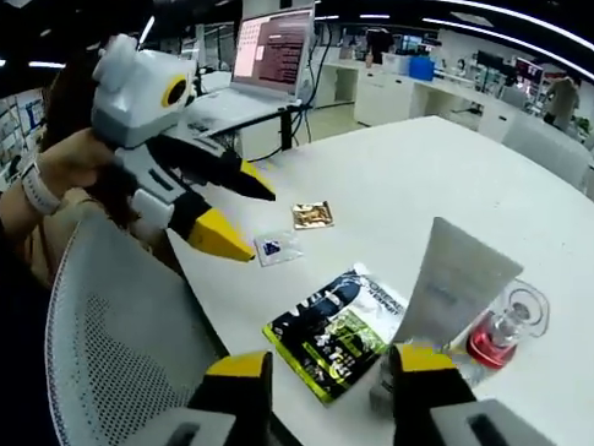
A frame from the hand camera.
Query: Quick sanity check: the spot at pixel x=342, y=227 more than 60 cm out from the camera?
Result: no
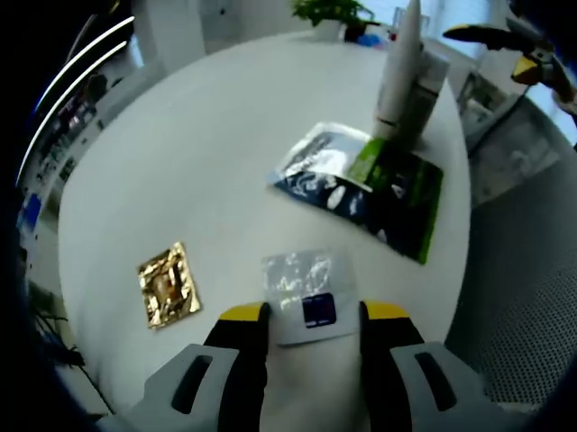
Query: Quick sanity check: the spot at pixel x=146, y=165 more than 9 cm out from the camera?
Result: yes
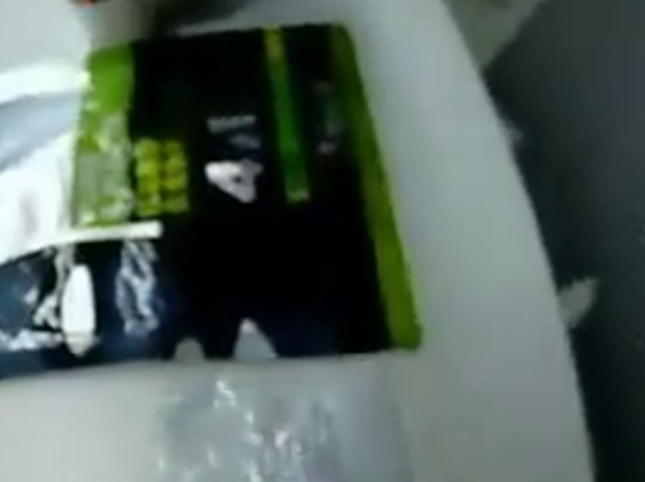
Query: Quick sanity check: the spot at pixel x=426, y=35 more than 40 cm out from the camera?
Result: no
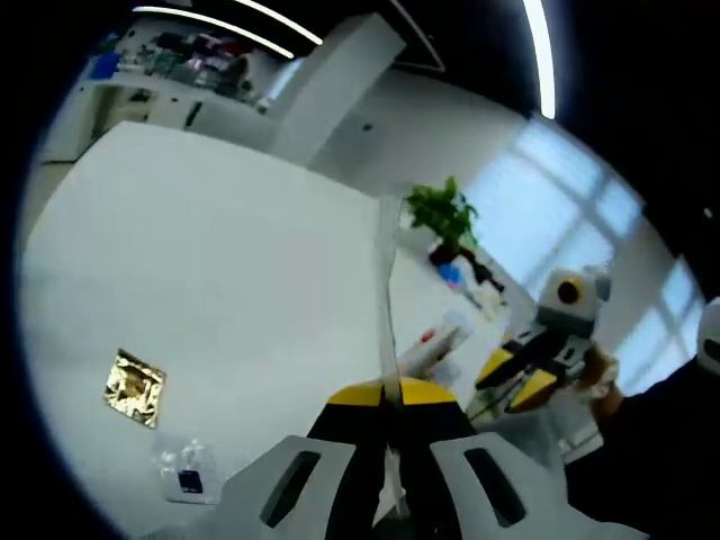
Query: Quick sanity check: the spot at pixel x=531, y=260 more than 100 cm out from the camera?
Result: yes
